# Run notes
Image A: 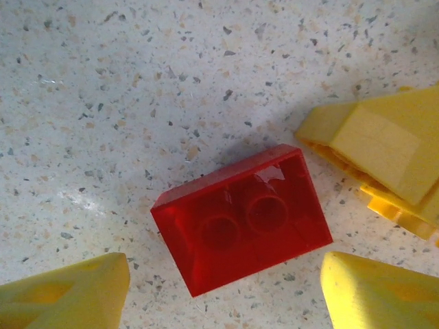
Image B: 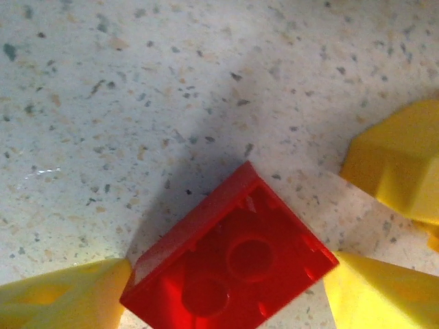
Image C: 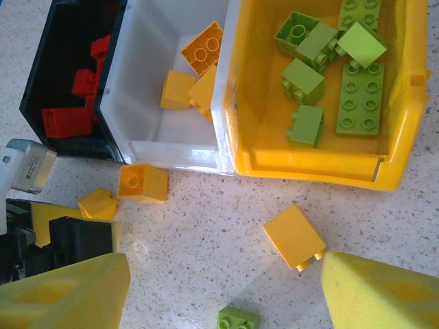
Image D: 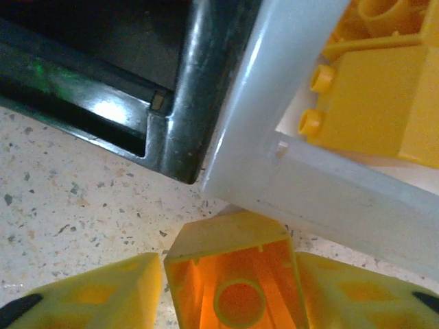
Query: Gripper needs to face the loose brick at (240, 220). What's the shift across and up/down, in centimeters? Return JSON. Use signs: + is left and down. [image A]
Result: {"left_cm": -0.5, "down_cm": -1.6}
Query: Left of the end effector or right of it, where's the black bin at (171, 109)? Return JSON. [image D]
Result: {"answer": "left"}
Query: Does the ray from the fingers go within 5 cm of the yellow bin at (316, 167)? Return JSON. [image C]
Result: {"answer": false}
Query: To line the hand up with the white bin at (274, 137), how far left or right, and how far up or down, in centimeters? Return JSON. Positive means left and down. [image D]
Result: {"left_cm": -1.0, "down_cm": -5.3}
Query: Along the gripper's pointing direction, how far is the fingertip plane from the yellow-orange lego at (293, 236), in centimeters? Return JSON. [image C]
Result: {"answer_cm": 8.9}
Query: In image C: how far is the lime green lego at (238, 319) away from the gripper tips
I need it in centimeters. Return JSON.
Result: {"answer_cm": 15.1}
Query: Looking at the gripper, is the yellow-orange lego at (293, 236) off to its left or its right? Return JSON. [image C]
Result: {"answer": "right"}
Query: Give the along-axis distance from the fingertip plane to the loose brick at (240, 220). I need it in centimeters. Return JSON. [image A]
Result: {"answer_cm": 0.6}
